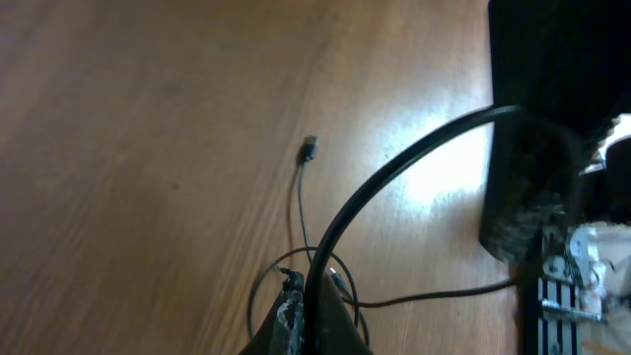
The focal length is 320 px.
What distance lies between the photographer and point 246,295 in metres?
0.319

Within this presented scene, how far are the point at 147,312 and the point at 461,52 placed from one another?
52.8 cm

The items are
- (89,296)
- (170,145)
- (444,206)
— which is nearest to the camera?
(89,296)

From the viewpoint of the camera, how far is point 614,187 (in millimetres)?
319

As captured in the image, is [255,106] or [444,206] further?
[444,206]

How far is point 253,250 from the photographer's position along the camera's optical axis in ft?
1.091

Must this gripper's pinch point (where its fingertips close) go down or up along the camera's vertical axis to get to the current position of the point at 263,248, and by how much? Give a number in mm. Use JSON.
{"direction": "down", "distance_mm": 39}

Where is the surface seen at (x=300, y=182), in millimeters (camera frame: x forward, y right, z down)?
(365, -18, 5)

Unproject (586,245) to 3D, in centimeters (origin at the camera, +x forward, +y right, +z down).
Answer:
(40.2, 34.3, 8.5)

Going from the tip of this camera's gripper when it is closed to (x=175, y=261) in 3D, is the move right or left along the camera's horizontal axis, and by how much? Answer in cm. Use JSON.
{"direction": "left", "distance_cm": 13.8}

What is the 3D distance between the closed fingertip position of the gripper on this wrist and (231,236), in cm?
25.3

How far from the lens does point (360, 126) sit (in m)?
0.405

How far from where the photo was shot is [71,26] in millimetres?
352

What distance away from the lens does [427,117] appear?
0.434 metres

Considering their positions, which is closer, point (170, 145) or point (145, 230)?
point (145, 230)

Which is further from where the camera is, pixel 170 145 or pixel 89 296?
pixel 170 145

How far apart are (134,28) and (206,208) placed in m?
0.231

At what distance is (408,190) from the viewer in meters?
0.396

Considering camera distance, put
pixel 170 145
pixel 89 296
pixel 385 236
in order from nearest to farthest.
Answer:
pixel 89 296
pixel 170 145
pixel 385 236

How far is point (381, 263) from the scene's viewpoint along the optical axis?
362 mm

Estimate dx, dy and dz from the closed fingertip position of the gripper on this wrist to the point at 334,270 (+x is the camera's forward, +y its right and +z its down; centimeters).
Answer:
(25.2, 2.1, 6.7)

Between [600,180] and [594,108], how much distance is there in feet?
1.043

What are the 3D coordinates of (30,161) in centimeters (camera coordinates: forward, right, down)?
(30.6, -27.7, -1.6)

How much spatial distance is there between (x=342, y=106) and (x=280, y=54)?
103 millimetres

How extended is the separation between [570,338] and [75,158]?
0.587 m

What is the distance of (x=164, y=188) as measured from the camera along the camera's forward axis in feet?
1.078

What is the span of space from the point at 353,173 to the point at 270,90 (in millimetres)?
142
